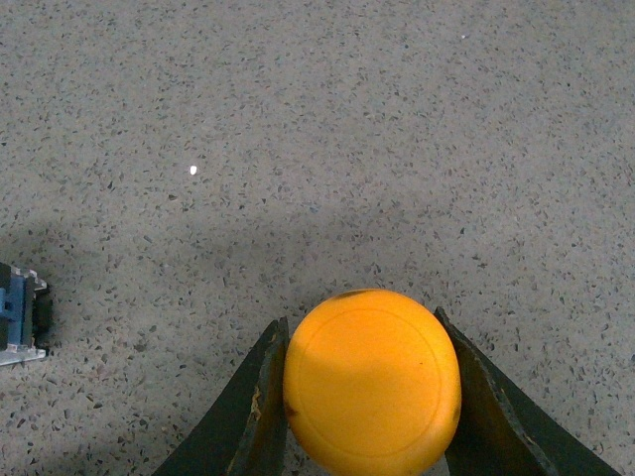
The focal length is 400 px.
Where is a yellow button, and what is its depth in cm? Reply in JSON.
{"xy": [373, 381], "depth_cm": 7.8}
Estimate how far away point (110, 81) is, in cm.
19.7
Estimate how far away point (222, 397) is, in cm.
7.0
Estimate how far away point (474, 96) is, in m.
0.214
